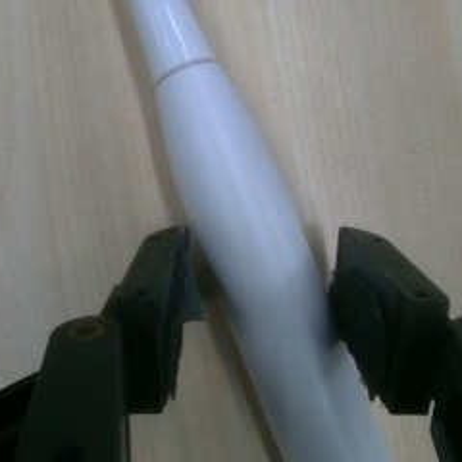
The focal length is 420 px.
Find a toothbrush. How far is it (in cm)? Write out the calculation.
Position in the image: (247, 230)
Opposite edges: (204, 251), (295, 215)
Span in the image = sqrt((295 - 204)^2 + (251 - 215)^2) = 98 px
Physical span ≈ 2.1 cm
Depth = focal length * physical span / span in the image = 420 * 2.1 / 98 = 9.0 cm
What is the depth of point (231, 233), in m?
0.085
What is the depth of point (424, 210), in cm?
11.9
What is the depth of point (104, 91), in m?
0.108
